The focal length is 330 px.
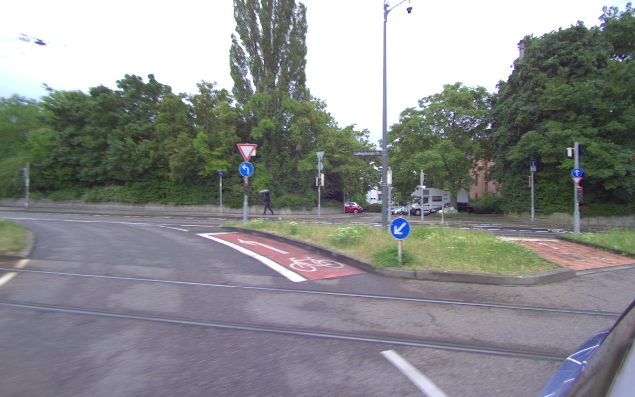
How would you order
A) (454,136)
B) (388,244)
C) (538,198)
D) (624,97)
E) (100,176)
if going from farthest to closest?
(454,136), (100,176), (538,198), (624,97), (388,244)

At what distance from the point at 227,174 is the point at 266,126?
5.38 metres

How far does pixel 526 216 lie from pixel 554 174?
12.1 ft

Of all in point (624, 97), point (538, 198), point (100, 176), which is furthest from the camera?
point (100, 176)

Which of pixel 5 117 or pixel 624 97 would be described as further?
pixel 5 117

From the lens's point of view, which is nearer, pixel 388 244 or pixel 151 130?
pixel 388 244

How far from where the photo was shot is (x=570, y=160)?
18.4m

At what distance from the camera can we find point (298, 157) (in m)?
26.8

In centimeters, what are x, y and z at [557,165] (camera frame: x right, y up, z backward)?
(1543, 178, -2079)

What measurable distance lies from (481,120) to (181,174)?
27.6 meters

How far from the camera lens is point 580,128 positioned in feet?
59.6

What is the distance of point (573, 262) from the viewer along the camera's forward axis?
23.4 feet

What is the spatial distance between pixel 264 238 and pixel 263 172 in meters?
15.2

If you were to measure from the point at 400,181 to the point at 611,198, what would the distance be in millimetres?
25175

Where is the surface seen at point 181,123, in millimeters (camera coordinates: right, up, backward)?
(-10435, 5437, -25936)

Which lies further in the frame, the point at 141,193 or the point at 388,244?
the point at 141,193

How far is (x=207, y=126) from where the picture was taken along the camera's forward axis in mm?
26631

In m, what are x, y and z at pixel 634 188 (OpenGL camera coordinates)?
(17.09, 0.35, -17.46)

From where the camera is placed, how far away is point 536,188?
70.5 ft

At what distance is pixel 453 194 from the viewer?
102 feet

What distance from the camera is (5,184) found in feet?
87.8

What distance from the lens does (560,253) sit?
818cm

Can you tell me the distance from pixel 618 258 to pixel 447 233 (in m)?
3.78
